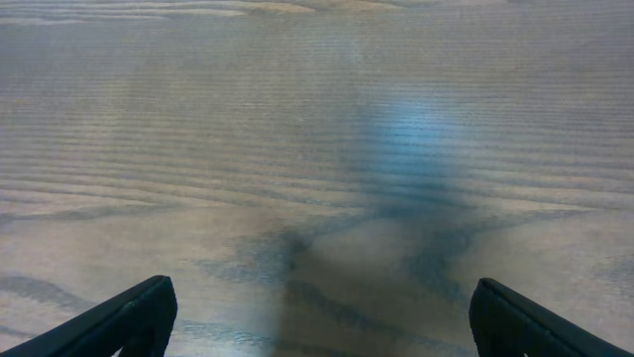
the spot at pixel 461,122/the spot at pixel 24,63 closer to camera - The spot at pixel 461,122.
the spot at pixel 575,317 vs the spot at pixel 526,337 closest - The spot at pixel 526,337.
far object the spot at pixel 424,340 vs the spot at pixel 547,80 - The spot at pixel 547,80.
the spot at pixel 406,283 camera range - 177 mm.
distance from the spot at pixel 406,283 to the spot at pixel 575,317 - 85 mm.
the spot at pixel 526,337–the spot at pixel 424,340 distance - 107 mm.
